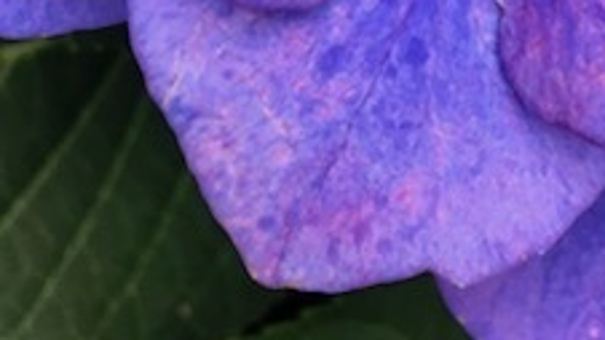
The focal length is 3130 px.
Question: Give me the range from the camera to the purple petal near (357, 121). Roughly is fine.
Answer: approximately 20cm

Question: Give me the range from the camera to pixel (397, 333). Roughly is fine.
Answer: approximately 26cm

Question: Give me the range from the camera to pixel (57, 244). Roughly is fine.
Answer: approximately 25cm

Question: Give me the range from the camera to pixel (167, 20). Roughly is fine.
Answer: approximately 20cm

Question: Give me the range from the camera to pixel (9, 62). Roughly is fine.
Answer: approximately 25cm

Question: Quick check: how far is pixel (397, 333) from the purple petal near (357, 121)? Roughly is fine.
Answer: approximately 6cm

